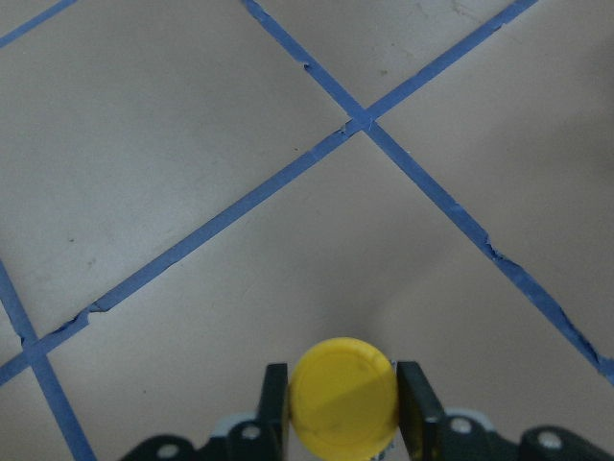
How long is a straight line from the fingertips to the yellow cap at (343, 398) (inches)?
0.4 in

